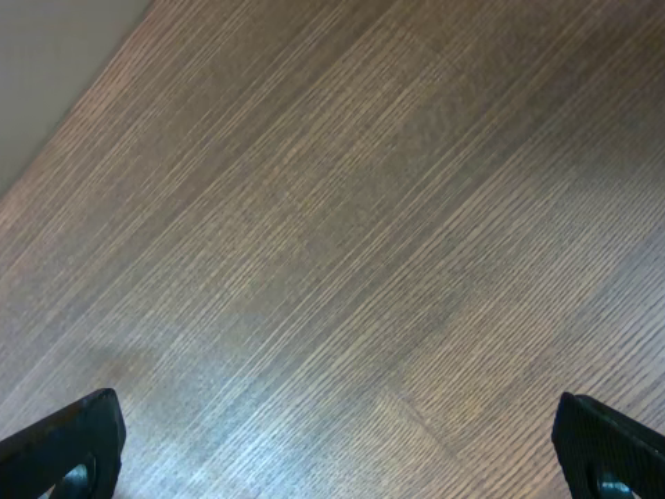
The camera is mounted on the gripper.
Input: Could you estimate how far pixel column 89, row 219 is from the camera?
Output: 31.2 centimeters
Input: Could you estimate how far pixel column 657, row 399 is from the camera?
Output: 23.8 centimeters
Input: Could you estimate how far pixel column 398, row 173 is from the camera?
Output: 27.4 centimeters
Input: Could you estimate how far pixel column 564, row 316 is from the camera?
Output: 25.0 centimeters
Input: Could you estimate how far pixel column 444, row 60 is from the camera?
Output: 27.3 centimeters
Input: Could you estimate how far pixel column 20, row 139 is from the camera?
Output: 30.5 centimeters
